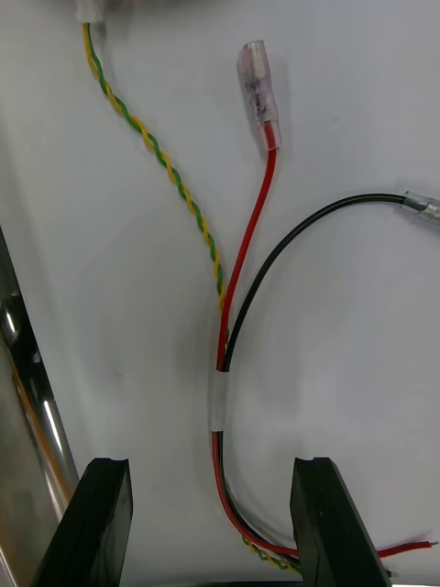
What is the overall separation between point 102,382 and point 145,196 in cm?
6.3

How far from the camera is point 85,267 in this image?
10.9 cm

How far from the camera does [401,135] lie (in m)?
0.09

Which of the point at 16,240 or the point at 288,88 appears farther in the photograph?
the point at 16,240

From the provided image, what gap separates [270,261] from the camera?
0.10m

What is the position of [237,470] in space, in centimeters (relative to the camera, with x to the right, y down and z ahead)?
(0.9, 6.4, 12.9)

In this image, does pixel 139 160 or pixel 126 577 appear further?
pixel 126 577

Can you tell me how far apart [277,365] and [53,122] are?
9.5 cm

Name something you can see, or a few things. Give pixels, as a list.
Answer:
- cable (218,404)

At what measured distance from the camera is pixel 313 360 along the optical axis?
11.2cm

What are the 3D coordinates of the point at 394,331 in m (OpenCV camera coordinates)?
(0.054, 0.011, 0.106)

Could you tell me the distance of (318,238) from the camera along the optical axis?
99 millimetres

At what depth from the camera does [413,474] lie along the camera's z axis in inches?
4.82

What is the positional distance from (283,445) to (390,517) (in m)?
0.05

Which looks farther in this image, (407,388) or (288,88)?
(407,388)

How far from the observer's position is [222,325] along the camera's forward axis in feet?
0.35

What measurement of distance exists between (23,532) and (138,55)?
0.490 ft

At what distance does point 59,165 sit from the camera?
0.327ft
